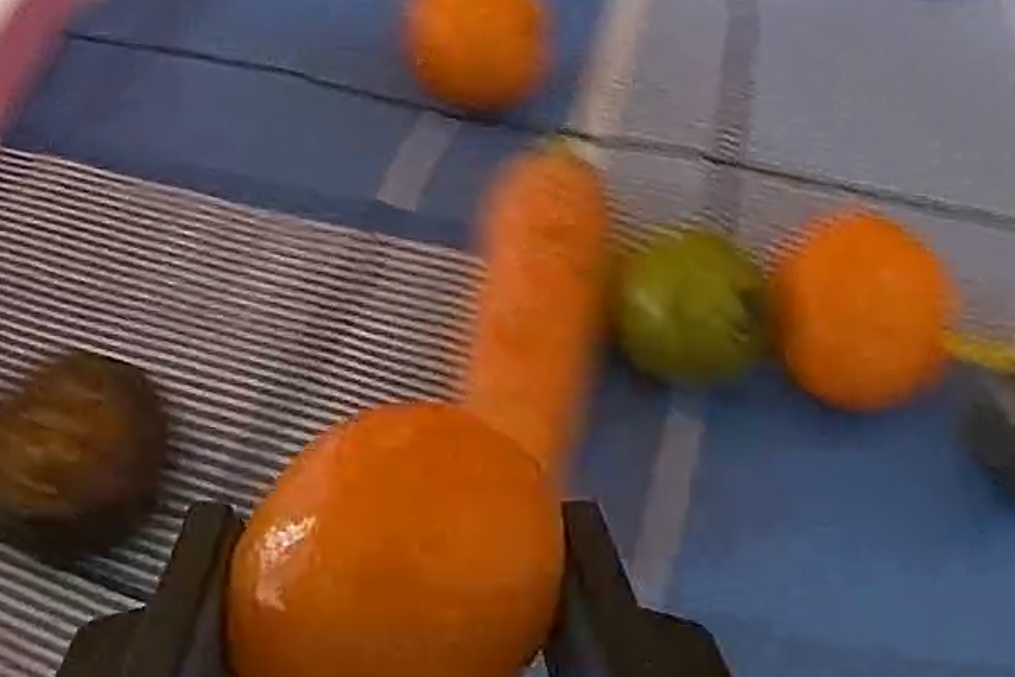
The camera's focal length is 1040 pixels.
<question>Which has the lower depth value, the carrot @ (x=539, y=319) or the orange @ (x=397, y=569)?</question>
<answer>The orange.</answer>
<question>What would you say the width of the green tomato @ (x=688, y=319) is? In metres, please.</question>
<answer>0.029 metres.</answer>
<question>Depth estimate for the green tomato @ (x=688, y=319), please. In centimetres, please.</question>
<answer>19.6 centimetres.</answer>
